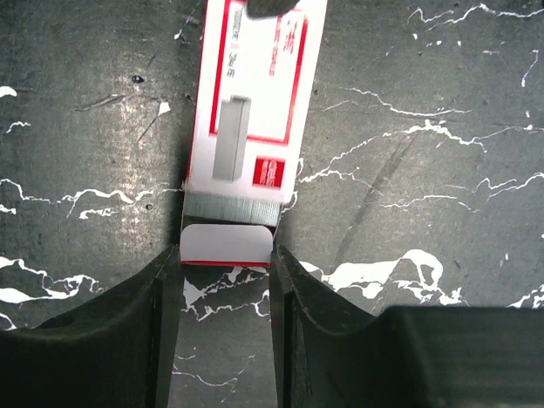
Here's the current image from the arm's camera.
the point at (461,261) depth value - 166 millimeters.
further back: the point at (531,101) or the point at (280,98) - The point at (531,101).
the point at (280,98) → the point at (430,124) length - 63 millimeters.
the point at (430,124) range from camera - 149 millimeters.
